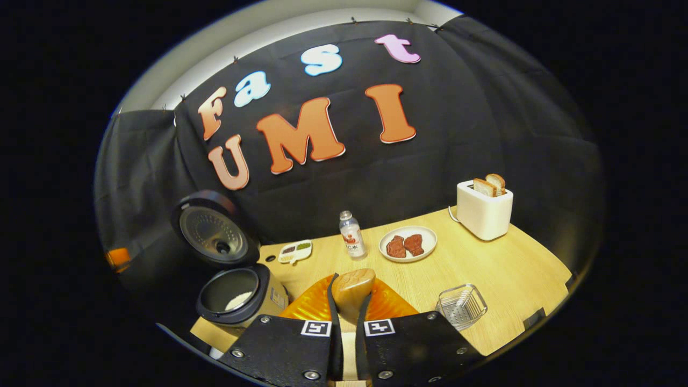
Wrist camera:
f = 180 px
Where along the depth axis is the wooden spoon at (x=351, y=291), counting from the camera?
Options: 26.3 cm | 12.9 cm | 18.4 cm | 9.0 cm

9.0 cm

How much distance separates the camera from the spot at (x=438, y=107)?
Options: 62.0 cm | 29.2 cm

62.0 cm

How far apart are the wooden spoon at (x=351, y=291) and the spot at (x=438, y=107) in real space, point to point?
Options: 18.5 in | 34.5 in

34.5 in

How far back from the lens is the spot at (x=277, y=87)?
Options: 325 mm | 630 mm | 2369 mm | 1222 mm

630 mm

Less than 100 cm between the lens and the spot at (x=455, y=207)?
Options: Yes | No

Yes

